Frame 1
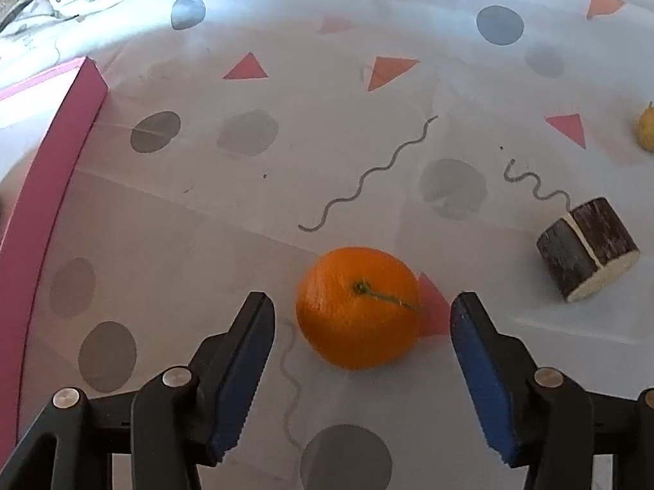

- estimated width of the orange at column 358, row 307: 1.6 inches
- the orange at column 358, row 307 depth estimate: 4.3 inches
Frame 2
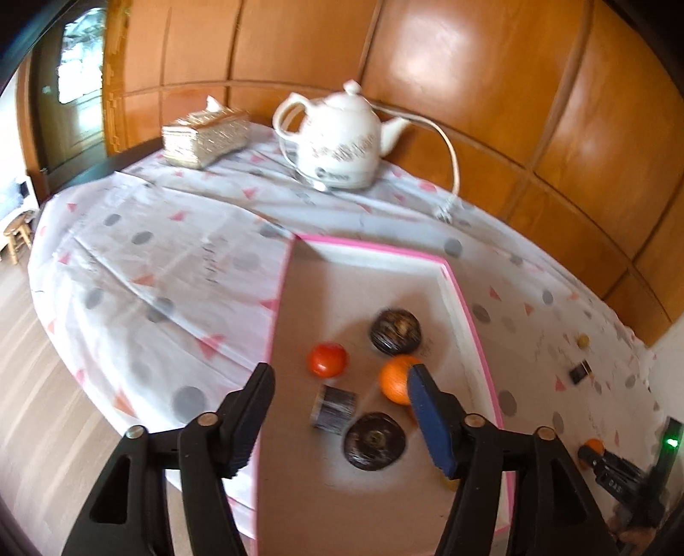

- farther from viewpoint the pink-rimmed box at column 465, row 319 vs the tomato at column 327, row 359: the pink-rimmed box
